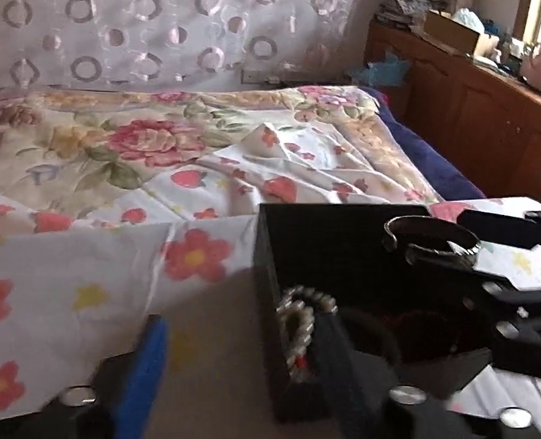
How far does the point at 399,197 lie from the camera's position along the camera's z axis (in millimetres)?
798

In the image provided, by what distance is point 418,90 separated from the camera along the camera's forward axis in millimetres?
1763

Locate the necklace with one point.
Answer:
[296,320]

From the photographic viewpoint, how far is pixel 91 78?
1.699 meters

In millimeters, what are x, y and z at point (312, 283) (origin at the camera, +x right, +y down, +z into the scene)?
(31, 48, 280)

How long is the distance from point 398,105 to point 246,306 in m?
1.818

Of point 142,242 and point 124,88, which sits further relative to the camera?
point 124,88

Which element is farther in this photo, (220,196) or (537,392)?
(220,196)

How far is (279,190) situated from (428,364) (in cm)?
65.1

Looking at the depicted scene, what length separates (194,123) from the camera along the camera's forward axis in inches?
42.35

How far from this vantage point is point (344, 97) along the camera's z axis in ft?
4.294

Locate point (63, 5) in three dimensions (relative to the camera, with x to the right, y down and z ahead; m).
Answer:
(-0.963, -1.032, 1.412)

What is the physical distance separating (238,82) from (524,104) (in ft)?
4.756

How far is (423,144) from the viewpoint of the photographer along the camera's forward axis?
3.757 ft

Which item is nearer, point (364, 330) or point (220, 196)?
point (364, 330)

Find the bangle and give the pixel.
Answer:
(429, 239)

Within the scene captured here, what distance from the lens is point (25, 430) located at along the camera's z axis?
6.1 cm

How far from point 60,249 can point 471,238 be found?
0.292 metres

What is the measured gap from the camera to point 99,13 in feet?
4.951
